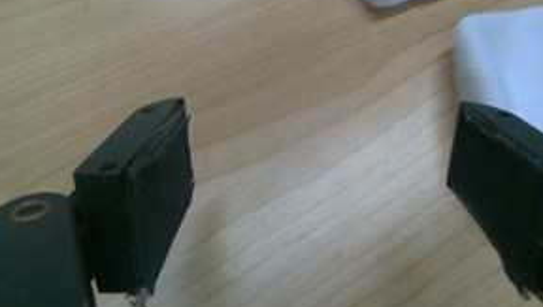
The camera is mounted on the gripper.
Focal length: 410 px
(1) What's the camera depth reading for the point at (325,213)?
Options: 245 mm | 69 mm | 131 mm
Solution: 131 mm
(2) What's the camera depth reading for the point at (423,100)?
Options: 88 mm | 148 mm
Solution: 148 mm
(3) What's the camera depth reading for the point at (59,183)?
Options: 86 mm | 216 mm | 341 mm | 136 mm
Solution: 136 mm
